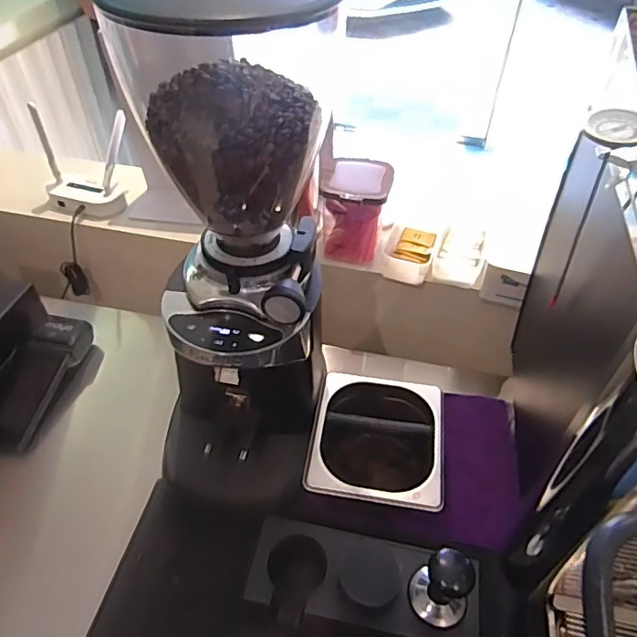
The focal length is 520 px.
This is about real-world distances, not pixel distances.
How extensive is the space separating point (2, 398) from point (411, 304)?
0.665m

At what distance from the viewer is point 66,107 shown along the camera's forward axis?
4.850 feet

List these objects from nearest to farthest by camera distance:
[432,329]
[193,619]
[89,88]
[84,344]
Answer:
[193,619] → [84,344] → [432,329] → [89,88]

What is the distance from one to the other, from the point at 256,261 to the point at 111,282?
0.622 m

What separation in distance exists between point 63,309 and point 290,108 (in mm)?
1342

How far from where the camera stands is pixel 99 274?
1.040 m

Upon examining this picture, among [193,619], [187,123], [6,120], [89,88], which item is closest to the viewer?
[187,123]

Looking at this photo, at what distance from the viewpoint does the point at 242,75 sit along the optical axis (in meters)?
0.506

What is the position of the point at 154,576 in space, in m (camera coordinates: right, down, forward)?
(-0.194, 0.305, 0.620)

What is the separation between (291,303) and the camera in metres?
0.516

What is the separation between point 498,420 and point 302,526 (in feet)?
1.189

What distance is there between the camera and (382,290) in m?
0.879

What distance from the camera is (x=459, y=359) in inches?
40.29

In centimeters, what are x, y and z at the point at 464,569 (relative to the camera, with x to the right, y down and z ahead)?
(13.9, 23.9, 49.9)

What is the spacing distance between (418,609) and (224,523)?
0.246 m

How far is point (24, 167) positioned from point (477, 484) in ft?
4.204

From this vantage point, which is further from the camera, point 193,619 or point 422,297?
point 422,297

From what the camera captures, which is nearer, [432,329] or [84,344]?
[84,344]

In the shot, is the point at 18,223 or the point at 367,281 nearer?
the point at 367,281

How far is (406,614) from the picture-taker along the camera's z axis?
53.4cm

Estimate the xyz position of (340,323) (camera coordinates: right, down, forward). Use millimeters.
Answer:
(39, 9, 920)

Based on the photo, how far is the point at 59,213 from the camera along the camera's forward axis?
0.967 meters

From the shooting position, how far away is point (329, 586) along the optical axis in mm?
548
